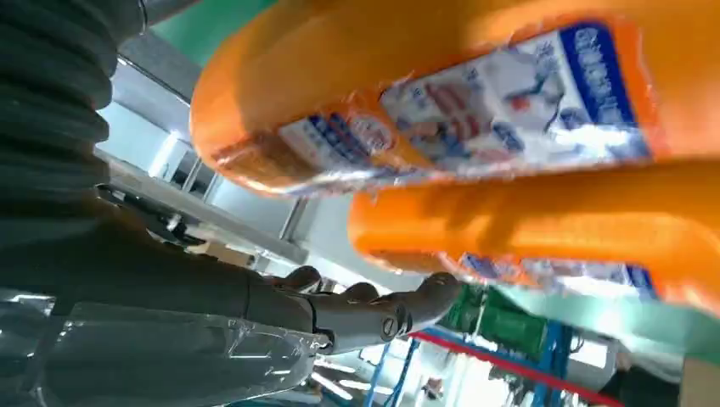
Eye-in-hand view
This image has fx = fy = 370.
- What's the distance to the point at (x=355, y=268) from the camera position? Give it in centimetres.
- 123.2 cm from the camera.
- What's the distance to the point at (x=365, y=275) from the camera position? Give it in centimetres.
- 126.8 cm from the camera.
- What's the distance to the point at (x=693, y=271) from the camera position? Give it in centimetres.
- 12.4 cm from the camera.
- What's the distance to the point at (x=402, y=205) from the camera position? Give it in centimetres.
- 22.2 cm from the camera.
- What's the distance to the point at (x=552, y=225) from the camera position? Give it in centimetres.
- 15.3 cm from the camera.
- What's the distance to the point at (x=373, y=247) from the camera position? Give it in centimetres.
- 24.5 cm from the camera.
